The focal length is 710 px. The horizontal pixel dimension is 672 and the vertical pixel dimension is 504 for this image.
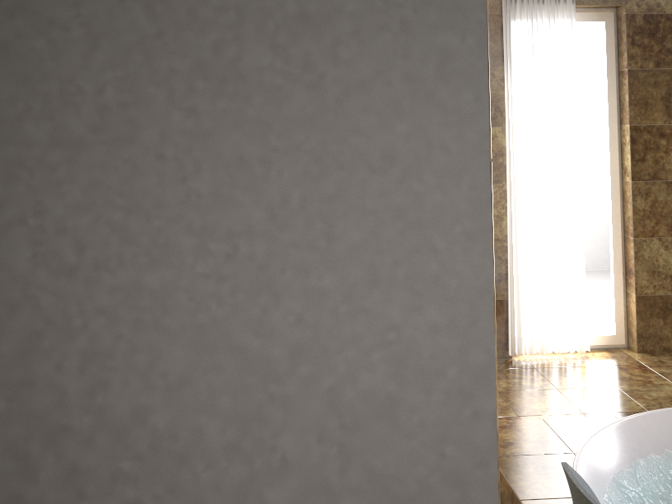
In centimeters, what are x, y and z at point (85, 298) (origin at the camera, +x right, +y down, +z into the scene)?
(-20, 4, 59)

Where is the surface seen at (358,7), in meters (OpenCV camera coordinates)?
(0.02, -0.20, 0.56)

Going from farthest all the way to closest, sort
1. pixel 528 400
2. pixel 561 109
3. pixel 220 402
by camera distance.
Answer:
pixel 561 109 > pixel 528 400 > pixel 220 402

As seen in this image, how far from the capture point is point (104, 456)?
61cm

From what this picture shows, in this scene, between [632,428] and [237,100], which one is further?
[632,428]

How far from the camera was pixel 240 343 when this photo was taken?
603 mm

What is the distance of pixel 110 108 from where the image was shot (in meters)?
0.56

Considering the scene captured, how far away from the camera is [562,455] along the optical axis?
10.3 feet

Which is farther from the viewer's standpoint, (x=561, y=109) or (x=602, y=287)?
(x=602, y=287)

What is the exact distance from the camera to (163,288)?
1.93ft

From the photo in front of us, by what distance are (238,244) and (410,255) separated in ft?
0.46

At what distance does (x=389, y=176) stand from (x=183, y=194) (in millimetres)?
169

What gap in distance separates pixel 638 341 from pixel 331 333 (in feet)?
15.0

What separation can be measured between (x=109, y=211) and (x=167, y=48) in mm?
139

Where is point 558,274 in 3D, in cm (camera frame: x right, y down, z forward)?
(139, 13, 462)

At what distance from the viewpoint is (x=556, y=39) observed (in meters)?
4.37

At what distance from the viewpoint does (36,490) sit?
2.00 feet

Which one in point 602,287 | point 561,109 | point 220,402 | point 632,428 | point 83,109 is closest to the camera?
point 83,109

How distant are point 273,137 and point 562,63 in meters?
4.23

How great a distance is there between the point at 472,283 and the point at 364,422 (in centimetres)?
14

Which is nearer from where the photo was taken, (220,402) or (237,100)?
(237,100)

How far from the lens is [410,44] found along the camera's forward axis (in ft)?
1.88
